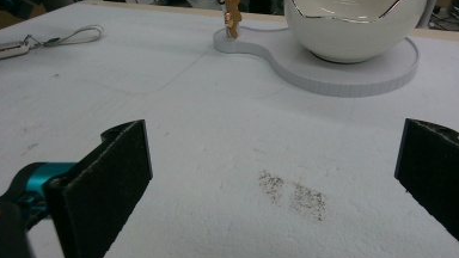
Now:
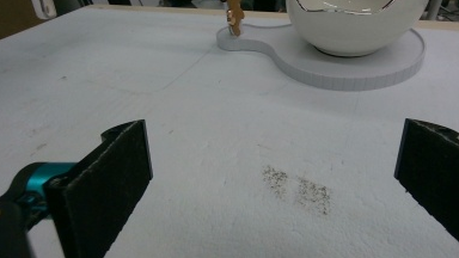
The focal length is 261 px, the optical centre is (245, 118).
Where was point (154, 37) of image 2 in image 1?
[150, 36]
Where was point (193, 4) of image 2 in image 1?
[188, 2]
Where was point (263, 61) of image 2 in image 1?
[260, 64]
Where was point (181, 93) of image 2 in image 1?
[177, 95]
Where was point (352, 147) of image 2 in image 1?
[346, 153]
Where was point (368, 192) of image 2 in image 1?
[362, 199]
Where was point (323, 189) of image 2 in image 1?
[318, 195]
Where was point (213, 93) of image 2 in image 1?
[209, 96]
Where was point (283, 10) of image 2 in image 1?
[280, 12]
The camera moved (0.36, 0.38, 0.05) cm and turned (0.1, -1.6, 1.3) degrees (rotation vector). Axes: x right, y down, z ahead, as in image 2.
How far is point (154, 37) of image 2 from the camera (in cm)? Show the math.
Same point in image 1: (150, 36)
Lens distortion: small
Without the rotation = (150, 36) rotated by (-0.1, 1.6, -1.3) degrees = (156, 39)
Disparity in x = 156 − 154 = 2 px, too small to triangulate
Estimated depth ≈ 42.5 cm
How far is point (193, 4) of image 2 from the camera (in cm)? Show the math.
Same point in image 1: (188, 2)
Lens distortion: small
Without the rotation = (188, 2) rotated by (-0.1, 1.6, -1.3) degrees = (193, 4)
Disparity in x = 193 − 193 = 0 px, too small to triangulate
Estimated depth ≈ 252.0 cm
